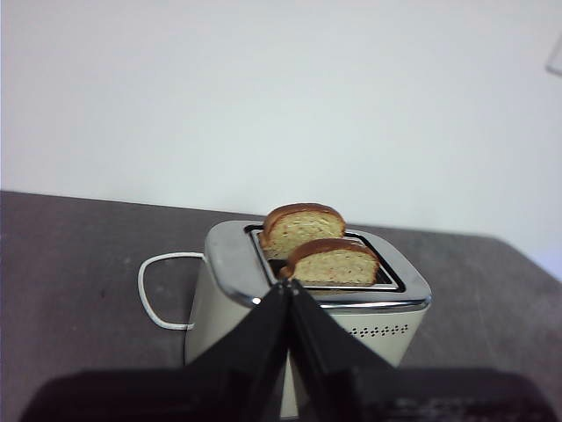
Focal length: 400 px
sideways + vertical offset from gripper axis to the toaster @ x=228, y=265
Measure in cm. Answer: 5.8 left, 11.6 down
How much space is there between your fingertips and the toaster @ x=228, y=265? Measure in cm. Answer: 27.0
